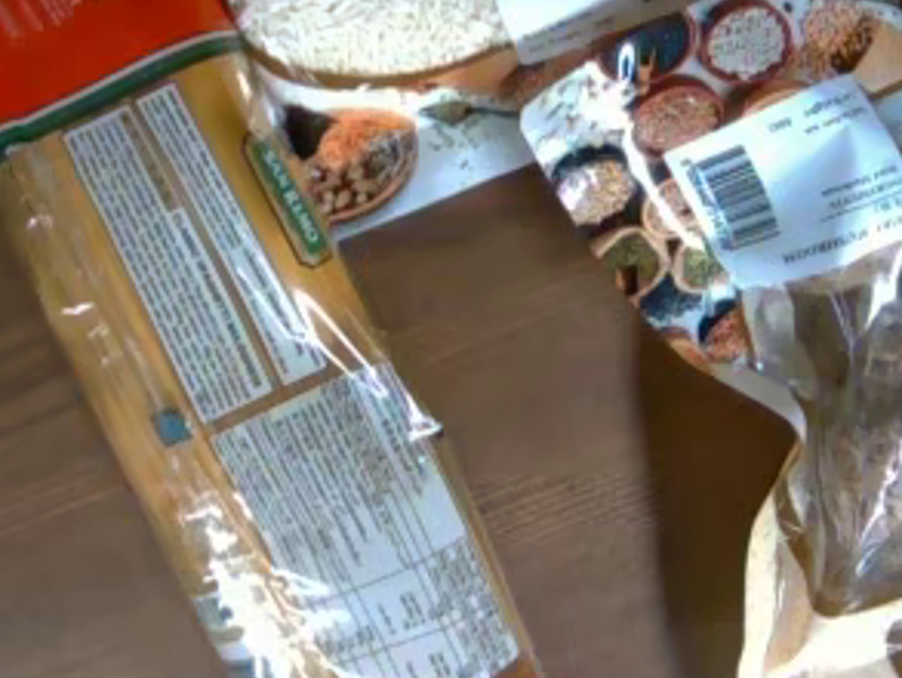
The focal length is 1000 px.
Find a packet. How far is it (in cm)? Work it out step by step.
Location: (278, 445)
Opposite edges: (88, 399), (348, 280)
Size in the image = √((348 − 88)² + (399 − 280)²) = 286 px
Actual size ≈ 7.2 cm
Depth = focal length × actual size ÷ size in the image = 1000 × 7.2 ÷ 286 = 25.2 cm
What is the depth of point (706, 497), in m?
0.280
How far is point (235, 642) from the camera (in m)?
0.248
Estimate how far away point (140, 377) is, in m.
0.237
